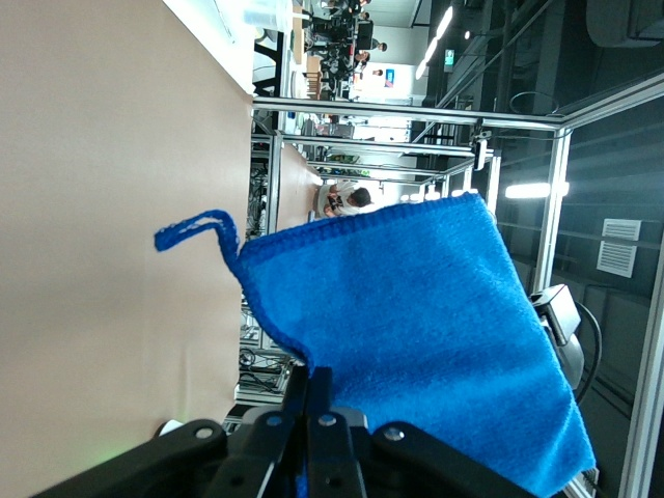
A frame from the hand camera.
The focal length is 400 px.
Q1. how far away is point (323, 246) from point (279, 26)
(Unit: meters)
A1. 1.275

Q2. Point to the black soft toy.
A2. no black soft toy in this image

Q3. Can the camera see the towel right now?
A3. yes

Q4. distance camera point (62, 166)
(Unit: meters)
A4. 0.559

